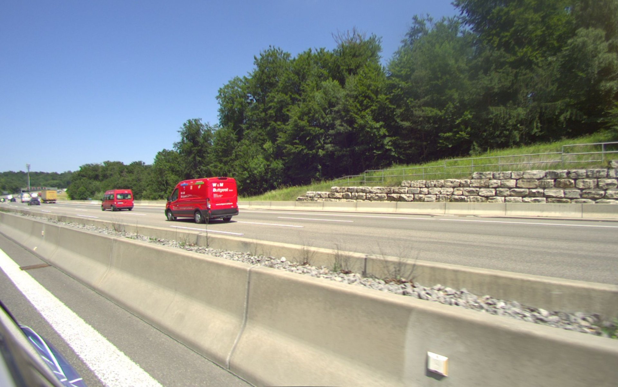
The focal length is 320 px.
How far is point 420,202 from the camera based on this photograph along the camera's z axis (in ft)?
86.8

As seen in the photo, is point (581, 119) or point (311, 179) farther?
point (311, 179)

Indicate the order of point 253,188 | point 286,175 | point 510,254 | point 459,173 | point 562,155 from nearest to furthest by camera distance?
point 510,254 → point 253,188 → point 562,155 → point 459,173 → point 286,175

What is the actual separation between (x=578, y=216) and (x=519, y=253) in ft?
42.5

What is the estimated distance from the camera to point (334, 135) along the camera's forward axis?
4157 centimetres

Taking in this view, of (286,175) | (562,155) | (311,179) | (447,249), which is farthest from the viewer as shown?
(286,175)

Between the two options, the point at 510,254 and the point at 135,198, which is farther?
the point at 135,198

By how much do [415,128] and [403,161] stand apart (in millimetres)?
5142

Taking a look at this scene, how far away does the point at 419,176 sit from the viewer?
97.1ft

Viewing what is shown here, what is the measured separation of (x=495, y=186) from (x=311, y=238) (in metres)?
18.0

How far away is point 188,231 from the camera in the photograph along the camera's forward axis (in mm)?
14285

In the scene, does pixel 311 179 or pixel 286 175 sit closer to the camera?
pixel 311 179

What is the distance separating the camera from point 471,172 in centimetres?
2499

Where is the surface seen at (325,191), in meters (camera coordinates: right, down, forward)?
(2.41, -0.09, 35.77)

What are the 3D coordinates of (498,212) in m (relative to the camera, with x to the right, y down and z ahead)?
(11.84, 1.20, 19.58)

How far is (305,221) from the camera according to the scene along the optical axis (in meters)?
18.7

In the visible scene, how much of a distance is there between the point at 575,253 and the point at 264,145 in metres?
57.2

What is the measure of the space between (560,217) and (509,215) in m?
2.40

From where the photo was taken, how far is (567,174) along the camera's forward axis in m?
20.5

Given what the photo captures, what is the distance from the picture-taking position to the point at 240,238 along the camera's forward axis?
11432 mm

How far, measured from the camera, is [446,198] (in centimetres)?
2510

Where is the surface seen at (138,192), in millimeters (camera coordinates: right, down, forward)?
(-17415, 41, 33760)

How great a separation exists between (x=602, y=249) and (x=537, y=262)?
2955 millimetres
